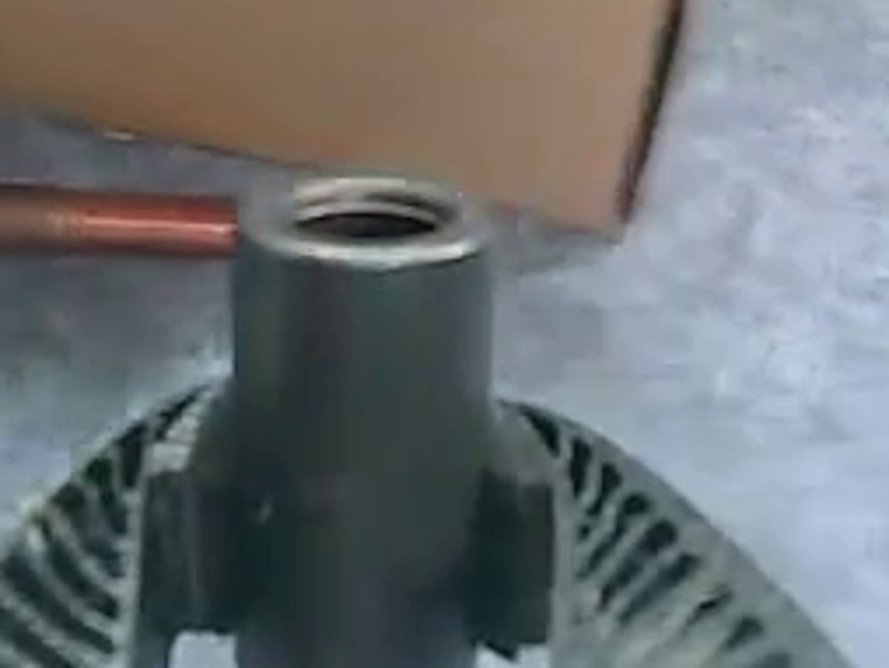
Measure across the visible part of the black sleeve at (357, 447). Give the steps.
Physical size ≈ 1.9 cm
Opposite edges: (227, 441), (486, 454)
Apparent size = √((486 − 227)² + (454 − 441)²) = 259 px
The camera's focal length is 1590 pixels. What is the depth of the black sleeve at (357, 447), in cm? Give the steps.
Depth = focal length × physical size ÷ apparent size = 1590 × 1.9 ÷ 259 = 11.7 cm
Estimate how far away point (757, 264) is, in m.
0.242
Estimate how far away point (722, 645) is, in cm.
9.5
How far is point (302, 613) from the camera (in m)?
0.114
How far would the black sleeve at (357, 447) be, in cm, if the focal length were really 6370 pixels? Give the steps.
Depth = focal length × physical size ÷ apparent size = 6370 × 1.9 ÷ 259 = 46.7 cm
